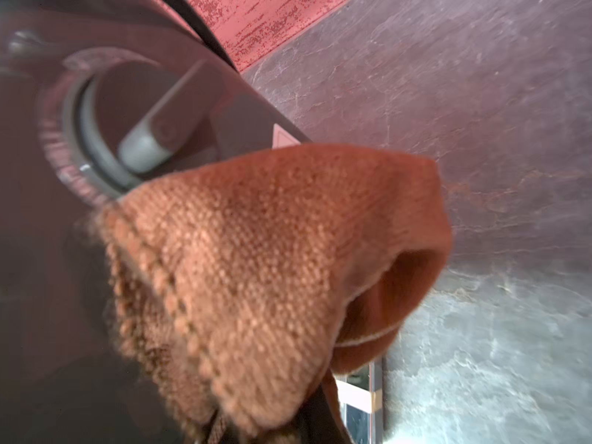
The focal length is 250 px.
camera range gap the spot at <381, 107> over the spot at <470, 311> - 92 mm
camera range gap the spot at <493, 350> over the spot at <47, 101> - 137 mm
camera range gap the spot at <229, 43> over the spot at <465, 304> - 298 mm
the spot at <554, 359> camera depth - 175 mm
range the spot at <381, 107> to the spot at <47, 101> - 305 mm
